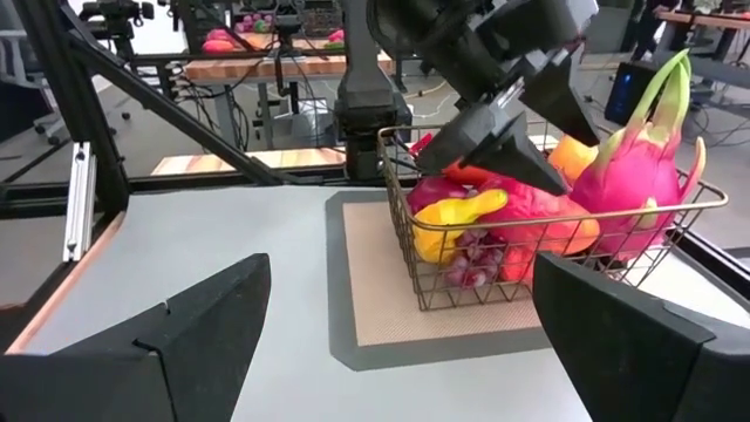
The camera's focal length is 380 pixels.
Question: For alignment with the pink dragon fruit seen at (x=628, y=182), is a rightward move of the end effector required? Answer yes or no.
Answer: yes

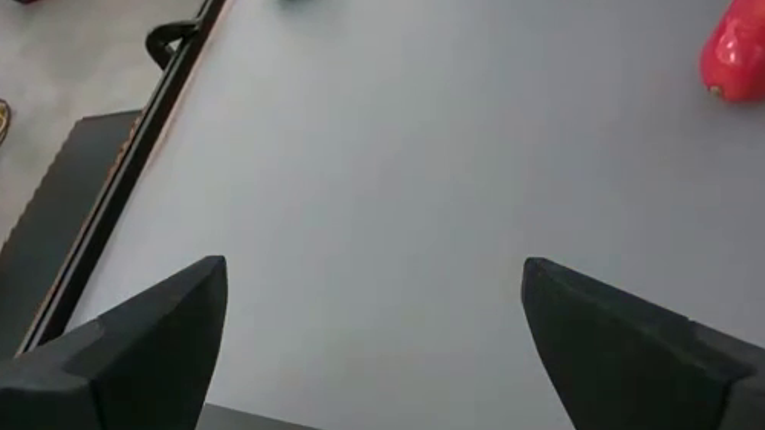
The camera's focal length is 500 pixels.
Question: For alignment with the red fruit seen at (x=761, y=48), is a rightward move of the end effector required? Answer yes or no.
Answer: yes

